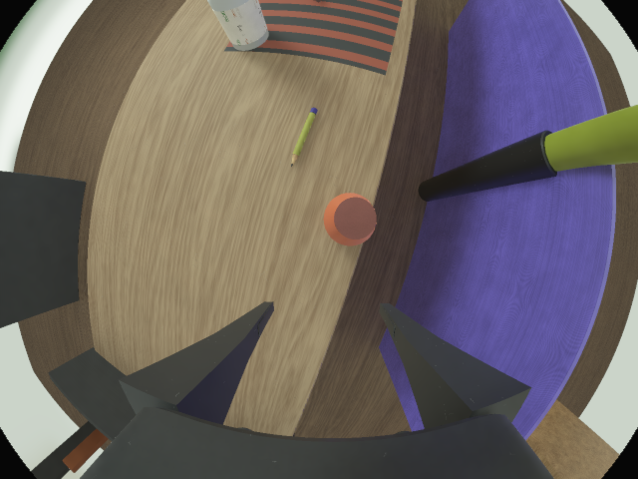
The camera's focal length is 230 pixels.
sideways alignment to the pen = left by 1 inch
shift to point the fingers at the bottle at (241, 22) = left by 5 inches, up by 13 inches
fingertips → the spot at pixel (539, 302) = 15 inches
the bottle at (350, 219) horizontal side vs hand = right
the pen vert. offset from the gripper's centerline, wrist cam = up by 7 inches
required lateral move for the spot at pixel (231, 38) = left
the spot at pixel (234, 66) side relative to gripper (left/right) = left
wrist-cam vertical offset from the gripper's centerline to the spot at pixel (231, 38) = up by 14 inches
